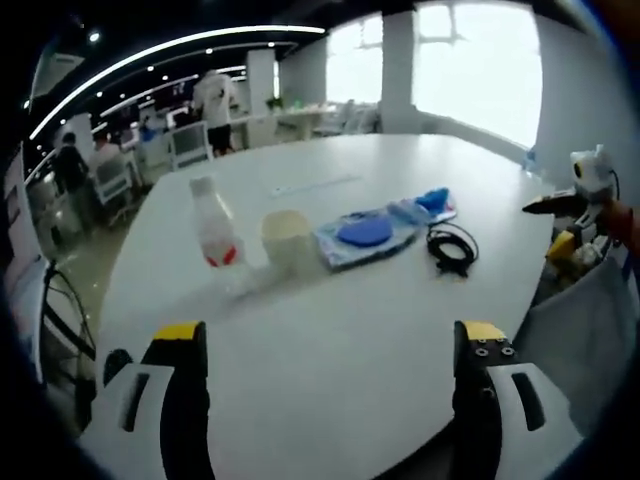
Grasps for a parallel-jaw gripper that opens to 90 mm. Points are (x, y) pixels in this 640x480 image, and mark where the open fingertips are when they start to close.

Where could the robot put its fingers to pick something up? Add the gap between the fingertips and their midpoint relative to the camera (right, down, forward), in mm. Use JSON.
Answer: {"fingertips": [[255, 243], [315, 234]], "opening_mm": 90, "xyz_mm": [-62, 7, 304]}

